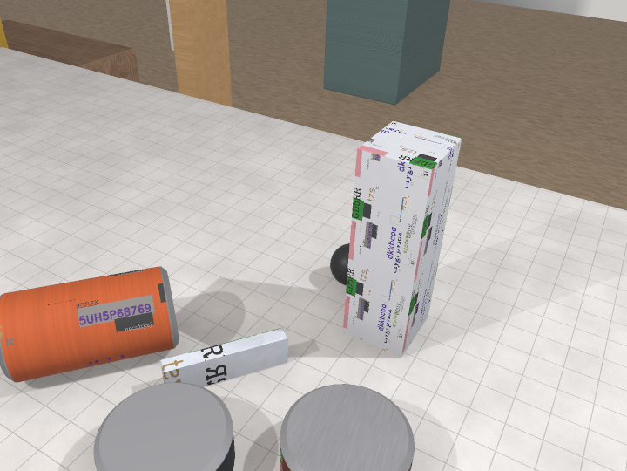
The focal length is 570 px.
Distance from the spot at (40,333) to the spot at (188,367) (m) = 0.105 m
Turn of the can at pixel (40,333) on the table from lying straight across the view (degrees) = 19°
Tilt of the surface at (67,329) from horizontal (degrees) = 53°
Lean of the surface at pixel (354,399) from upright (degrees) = 90°
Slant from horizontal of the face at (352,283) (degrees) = 90°
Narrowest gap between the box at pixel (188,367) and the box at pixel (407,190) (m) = 0.055 m
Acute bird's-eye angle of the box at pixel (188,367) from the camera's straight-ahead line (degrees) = 66°
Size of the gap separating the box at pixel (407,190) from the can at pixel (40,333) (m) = 0.134 m
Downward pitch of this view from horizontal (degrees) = 34°
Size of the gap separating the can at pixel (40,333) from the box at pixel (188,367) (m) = 0.016 m
